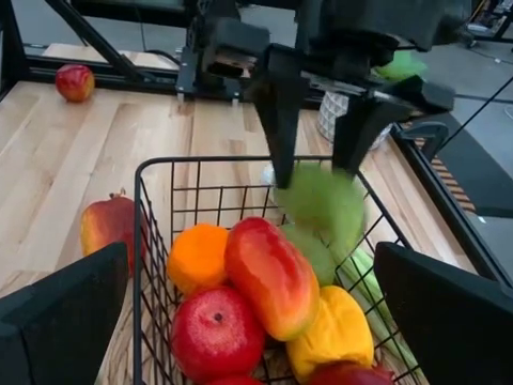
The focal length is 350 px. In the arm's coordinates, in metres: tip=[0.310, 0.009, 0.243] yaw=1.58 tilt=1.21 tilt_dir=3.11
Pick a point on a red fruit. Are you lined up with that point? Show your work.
Red fruit: at (218, 332)
Where the gripper would land if it went straight down: below the image
Error right in the image ≈ 0.006 m
Error up in the image ≈ 0.058 m
Image right, in the arm's axes = (cos(yaw), sin(yaw)) = (cos(1.58), sin(1.58)) = (-0.009, 1.000)
Image up, in the arm's axes = (-sin(yaw), cos(yaw)) = (-1.000, -0.009)
Move = error right * image right + error up * image up = 0.006 * (-0.009, 1.000) + 0.058 * (-1.000, -0.009) = (-0.058, 0.005) m
Target = tip + move = (0.310, 0.009) + (-0.058, 0.005) = (0.252, 0.014) m
Distance to move = sqrt((-0.058)^2 + 0.005^2) = 0.058 m
Lined up (within 0.02 m)? 0.058 >= 0.02, so no
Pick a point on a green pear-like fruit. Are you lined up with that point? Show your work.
Green pear-like fruit: at (320, 201)
Where the gripper would land if it went straight down: below the image
Error right in the image ≈ 0.068 m
Error up in the image ≈ 0.113 m
Image right, in the arm's axes = (cos(yaw), sin(yaw)) = (cos(1.58), sin(1.58)) = (-0.009, 1.000)
Image up, in the arm's axes = (-sin(yaw), cos(yaw)) = (-1.000, -0.009)
Move = error right * image right + error up * image up = 0.068 * (-0.009, 1.000) + 0.113 * (-1.000, -0.009) = (-0.114, 0.067) m
Target = tip + move = (0.310, 0.009) + (-0.114, 0.067) = (0.196, 0.076) m
Distance to move = sqrt((-0.114)^2 + 0.067^2) = 0.132 m
Lined up (within 0.02 m)? 0.132 >= 0.02, so no
